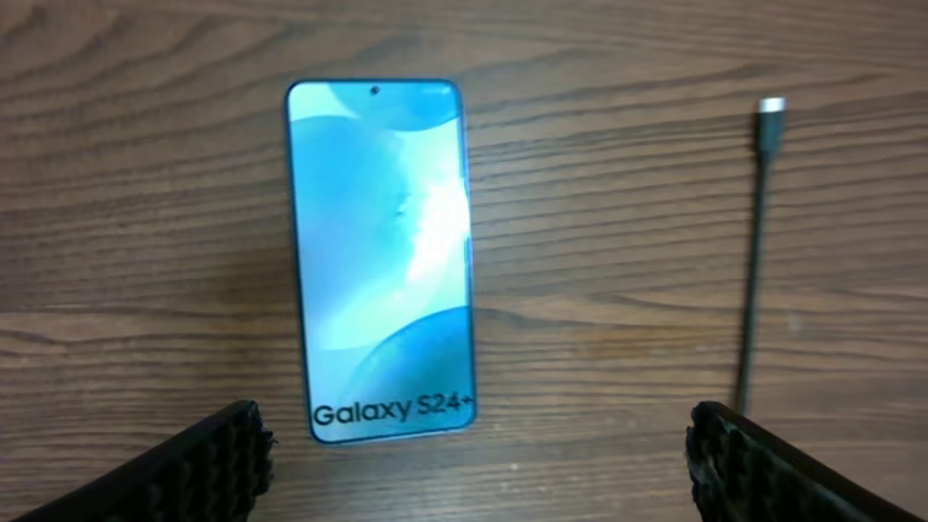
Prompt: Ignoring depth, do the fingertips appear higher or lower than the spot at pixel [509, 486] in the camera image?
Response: Higher.

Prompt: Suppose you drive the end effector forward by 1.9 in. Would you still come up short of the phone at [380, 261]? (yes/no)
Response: Yes.

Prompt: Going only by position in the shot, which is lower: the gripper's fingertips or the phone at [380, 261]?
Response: The gripper's fingertips.

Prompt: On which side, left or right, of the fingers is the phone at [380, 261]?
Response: Left.

